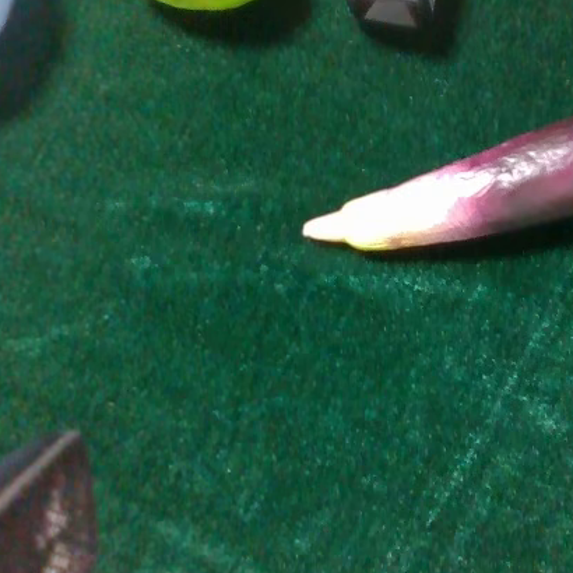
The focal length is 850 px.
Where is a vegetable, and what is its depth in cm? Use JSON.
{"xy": [556, 172], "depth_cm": 39.0}
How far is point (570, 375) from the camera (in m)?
0.42
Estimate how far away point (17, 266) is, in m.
0.43
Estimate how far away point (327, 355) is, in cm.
42.9
